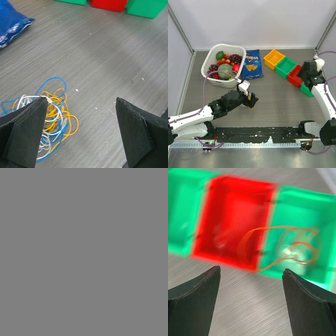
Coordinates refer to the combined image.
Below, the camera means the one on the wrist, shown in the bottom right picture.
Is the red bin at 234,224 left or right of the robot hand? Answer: left
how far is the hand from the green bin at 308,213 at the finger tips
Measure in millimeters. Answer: 224 mm
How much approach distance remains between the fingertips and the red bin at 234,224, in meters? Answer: 0.17 m
